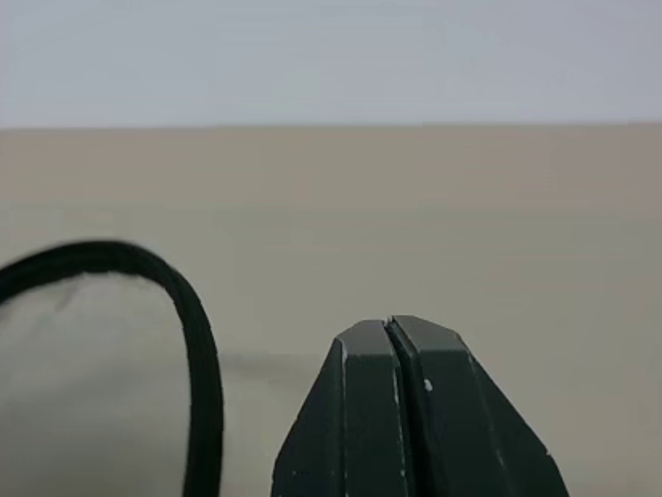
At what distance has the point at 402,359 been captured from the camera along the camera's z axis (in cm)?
8.0

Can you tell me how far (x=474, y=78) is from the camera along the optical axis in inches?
23.37

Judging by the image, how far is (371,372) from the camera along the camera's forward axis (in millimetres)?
76

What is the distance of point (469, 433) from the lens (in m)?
0.07

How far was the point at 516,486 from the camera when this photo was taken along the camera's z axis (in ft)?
0.20
